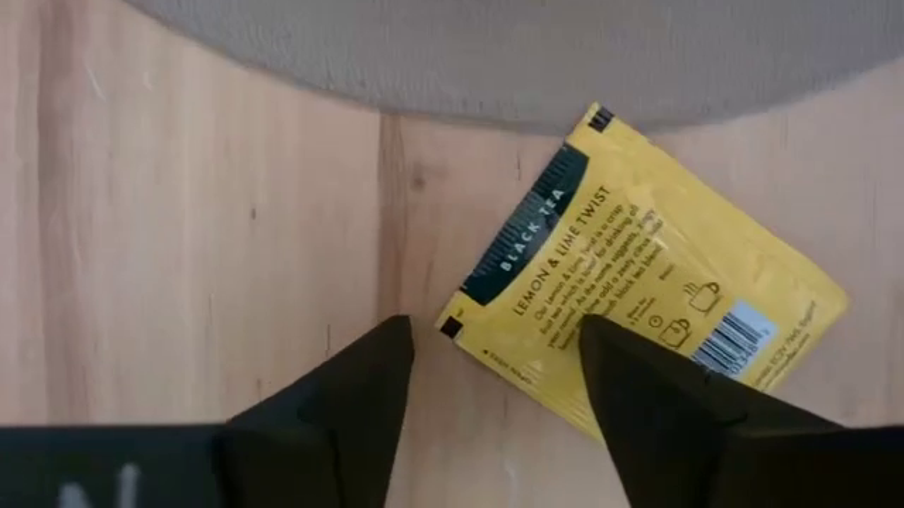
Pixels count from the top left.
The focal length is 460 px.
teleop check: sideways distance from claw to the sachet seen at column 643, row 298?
3.3 centimetres to the right

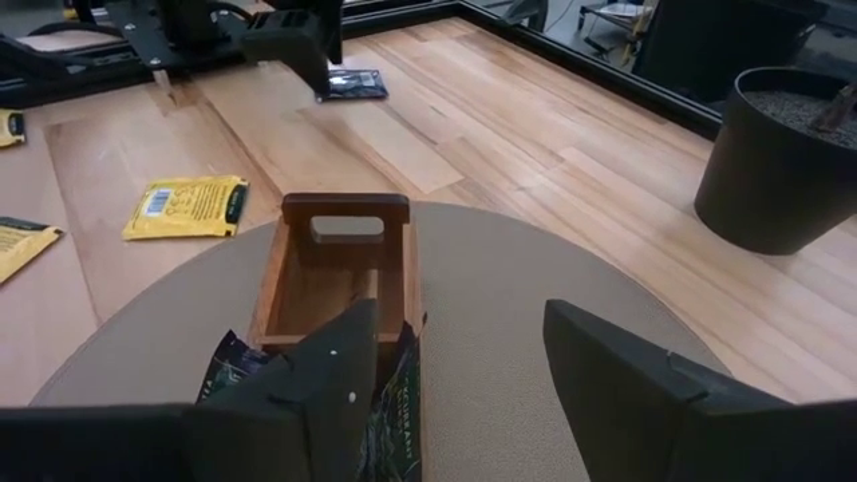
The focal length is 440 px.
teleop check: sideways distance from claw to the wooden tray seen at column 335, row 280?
6.5 centimetres to the left

